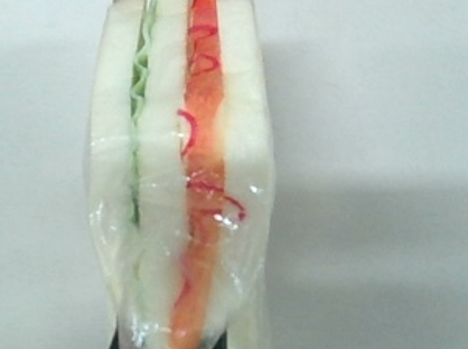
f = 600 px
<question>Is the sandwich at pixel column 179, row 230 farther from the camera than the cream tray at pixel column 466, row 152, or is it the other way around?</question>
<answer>the cream tray</answer>
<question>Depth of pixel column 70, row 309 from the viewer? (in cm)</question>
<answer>29.7 centimetres</answer>
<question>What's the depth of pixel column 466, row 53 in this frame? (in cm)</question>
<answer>28.8 centimetres</answer>
